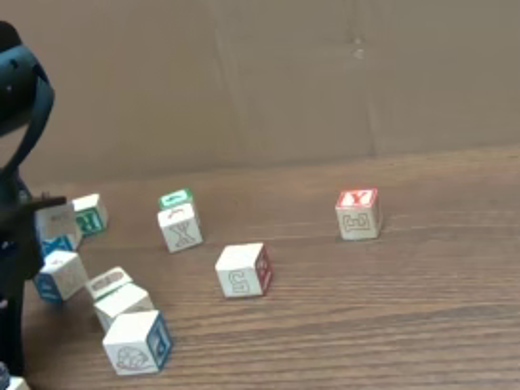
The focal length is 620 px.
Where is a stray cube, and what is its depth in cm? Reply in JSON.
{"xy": [138, 343], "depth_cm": 39.4}
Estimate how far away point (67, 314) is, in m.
0.49
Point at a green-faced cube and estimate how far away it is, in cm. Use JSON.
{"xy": [88, 206], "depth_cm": 61.0}
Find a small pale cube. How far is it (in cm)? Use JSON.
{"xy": [359, 210], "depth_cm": 49.3}
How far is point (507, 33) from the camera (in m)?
0.56
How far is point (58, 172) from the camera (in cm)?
79.7
